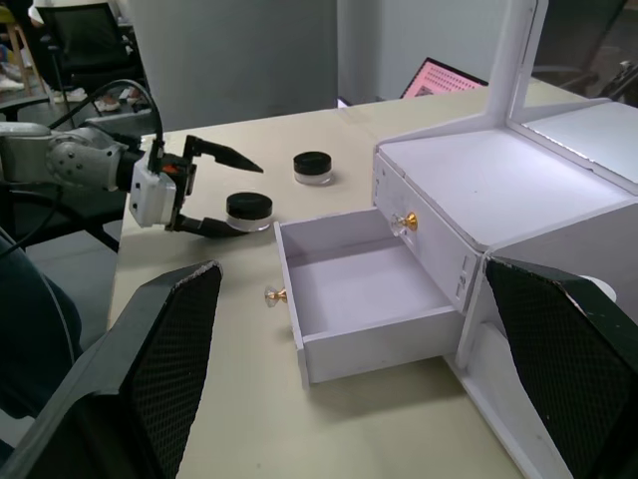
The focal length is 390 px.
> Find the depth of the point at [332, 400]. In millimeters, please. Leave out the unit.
283
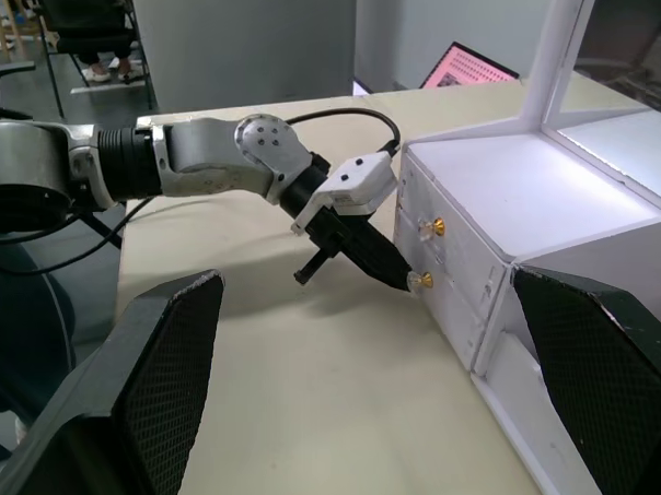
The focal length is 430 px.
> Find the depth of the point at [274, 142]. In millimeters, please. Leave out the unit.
353
